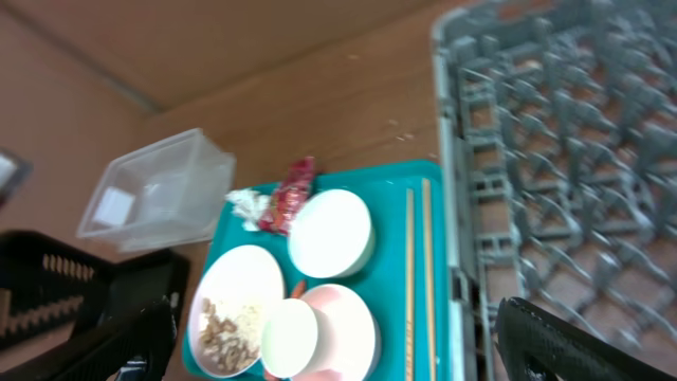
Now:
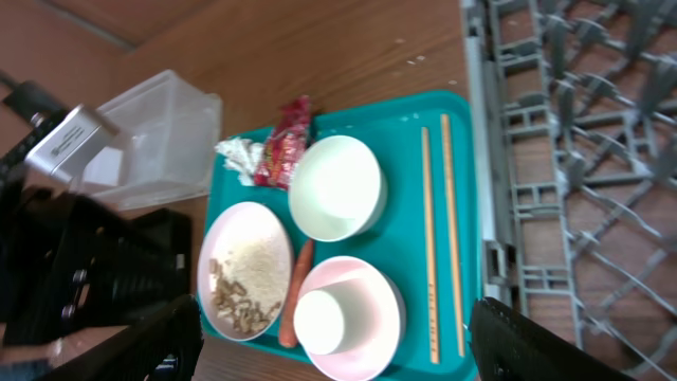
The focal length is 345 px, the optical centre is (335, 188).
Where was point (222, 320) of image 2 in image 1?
[208, 358]
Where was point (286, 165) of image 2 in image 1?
[287, 215]
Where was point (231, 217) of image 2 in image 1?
[231, 258]
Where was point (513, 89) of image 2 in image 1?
[479, 162]
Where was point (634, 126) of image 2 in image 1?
[567, 193]
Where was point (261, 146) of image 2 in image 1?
[268, 197]
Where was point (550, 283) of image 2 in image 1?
hidden
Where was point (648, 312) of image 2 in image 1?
hidden
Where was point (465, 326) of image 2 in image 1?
[438, 359]
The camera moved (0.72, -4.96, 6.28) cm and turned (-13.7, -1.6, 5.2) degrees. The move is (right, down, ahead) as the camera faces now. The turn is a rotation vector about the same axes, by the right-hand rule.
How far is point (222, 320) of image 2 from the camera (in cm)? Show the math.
In image 1: (208, 358)
Lens distortion: small
Corrected for the turn = (208, 358) rotated by (13.7, 1.6, -5.2) degrees = (240, 273)
Shift in y = 273 - 320 = -47 px
Pixels from centre = 273 - 188 = 85 px
Depth = (focal length * move down - pixels from centre * move ahead) / shift = (345 * (-4.96) - 85 * 6.28) / (-47) = (-1711.2 - 533.8) / (-47) = -2245 / (-47) = 47.8 cm
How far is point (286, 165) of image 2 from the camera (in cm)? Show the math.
In image 1: (287, 215)
Lens distortion: small
Corrected for the turn = (287, 215) rotated by (13.7, 1.6, -5.2) degrees = (295, 136)
Shift in y = 136 - 165 = -29 px
Pixels from centre = 136 - 188 = -52 px
Depth = (focal length * move down - pixels from centre * move ahead) / shift = (345 * (-4.96) - (-52) * 6.28) / (-29) = (-1711.2 - (-326.56)) / (-29) = -1384.64 / (-29) = 47.7 cm
